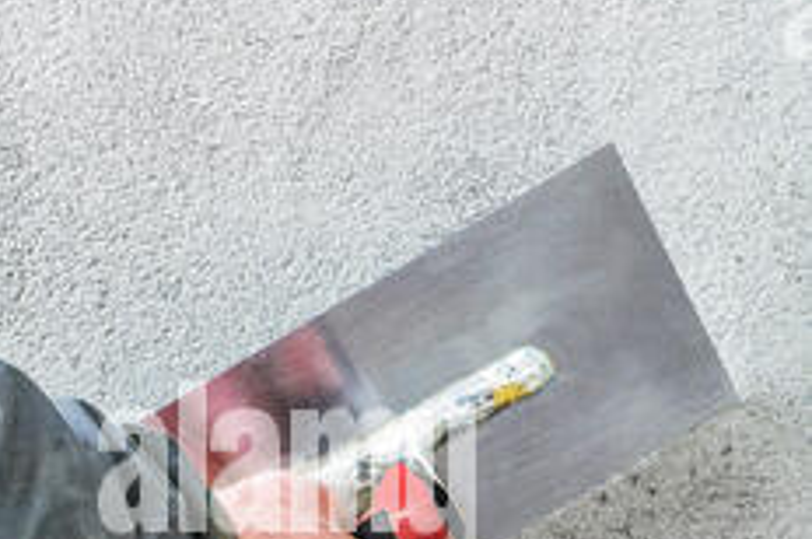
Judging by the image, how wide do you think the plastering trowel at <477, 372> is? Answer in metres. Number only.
0.123
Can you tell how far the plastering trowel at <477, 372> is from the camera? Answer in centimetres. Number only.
107.6
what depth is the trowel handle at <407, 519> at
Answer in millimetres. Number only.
1044
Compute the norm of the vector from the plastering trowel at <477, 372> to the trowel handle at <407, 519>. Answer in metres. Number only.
0.078
